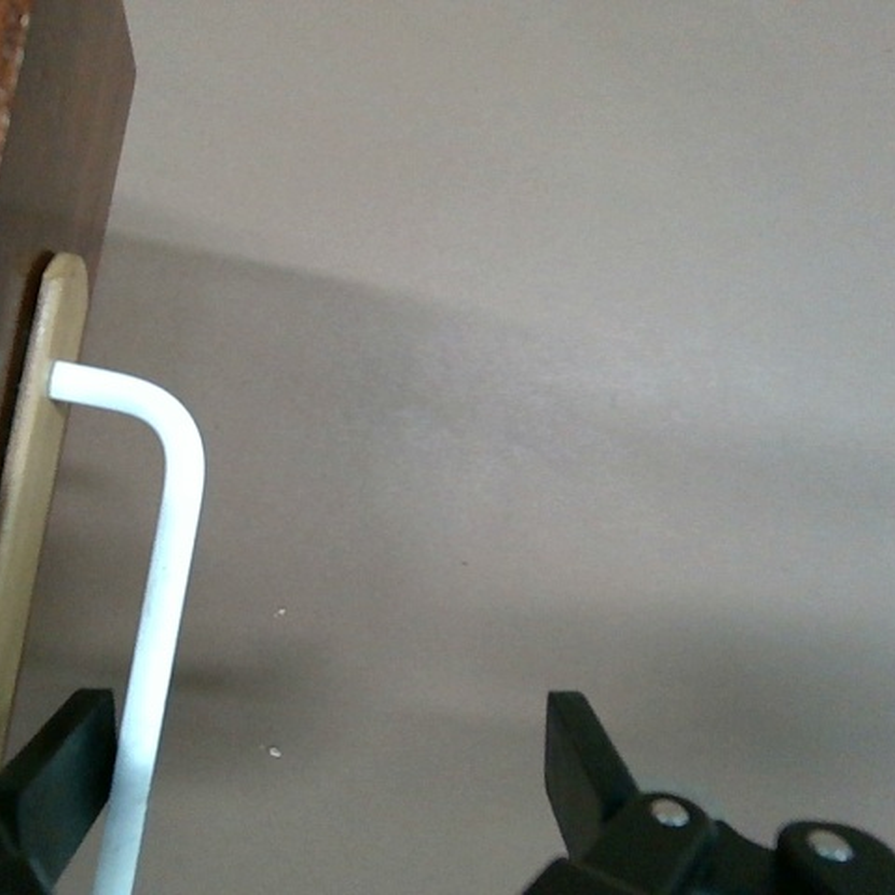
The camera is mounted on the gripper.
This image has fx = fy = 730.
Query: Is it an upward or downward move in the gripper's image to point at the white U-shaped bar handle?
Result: up
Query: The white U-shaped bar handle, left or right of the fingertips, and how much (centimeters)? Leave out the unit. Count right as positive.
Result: -4.5
